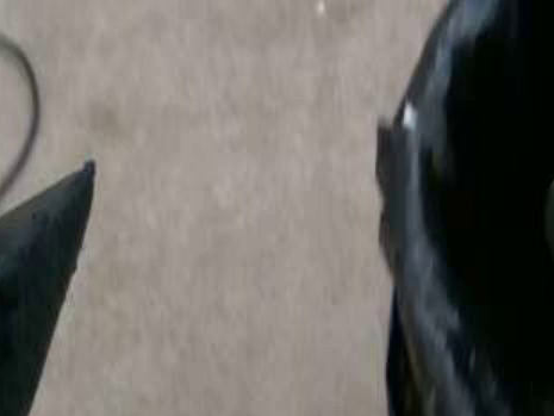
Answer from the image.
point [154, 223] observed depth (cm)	53.4
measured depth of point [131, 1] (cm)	66.2
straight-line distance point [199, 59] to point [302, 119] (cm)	12.8
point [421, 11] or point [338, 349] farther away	point [421, 11]
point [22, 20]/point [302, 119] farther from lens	point [22, 20]
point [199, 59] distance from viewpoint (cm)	61.1
